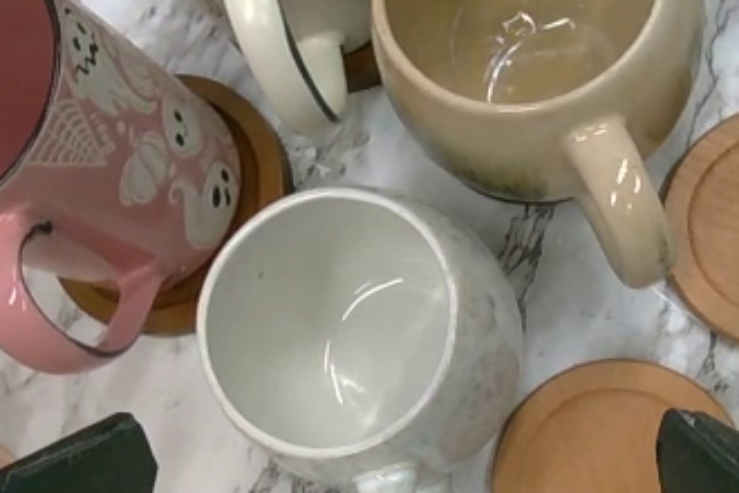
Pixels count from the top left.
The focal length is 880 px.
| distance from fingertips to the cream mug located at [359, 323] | 7.0 inches |
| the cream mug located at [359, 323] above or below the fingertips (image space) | above |
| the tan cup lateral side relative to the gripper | right |
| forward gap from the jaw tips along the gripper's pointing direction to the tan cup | 8.5 inches |
